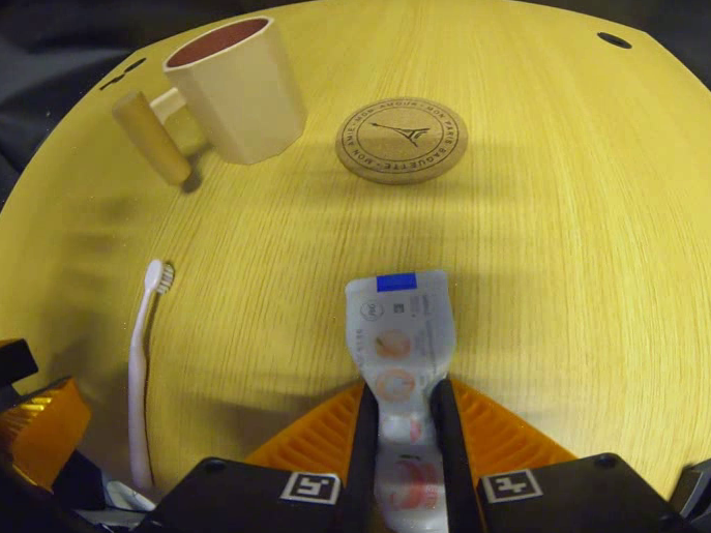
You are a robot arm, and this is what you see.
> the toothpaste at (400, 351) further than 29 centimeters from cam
no
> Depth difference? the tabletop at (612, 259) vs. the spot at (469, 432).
I'd say 6 centimeters.
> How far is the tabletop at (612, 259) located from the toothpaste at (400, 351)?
~14 centimeters
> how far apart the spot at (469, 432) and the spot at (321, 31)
About 49 centimeters, straight-line.
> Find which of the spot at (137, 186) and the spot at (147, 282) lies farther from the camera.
The spot at (137, 186).
